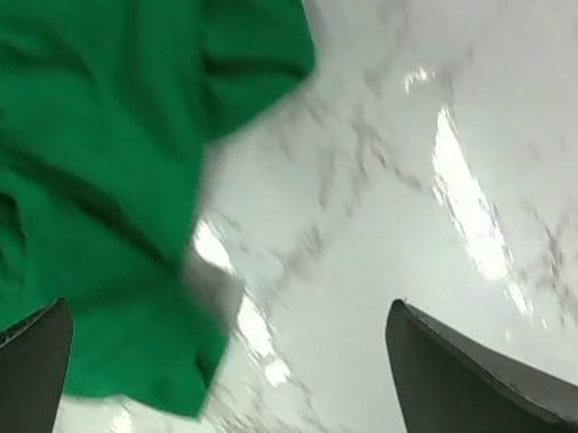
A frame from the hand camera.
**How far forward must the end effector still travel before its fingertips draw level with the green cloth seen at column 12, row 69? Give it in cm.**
12.0 cm

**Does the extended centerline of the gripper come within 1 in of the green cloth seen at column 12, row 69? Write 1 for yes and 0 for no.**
0

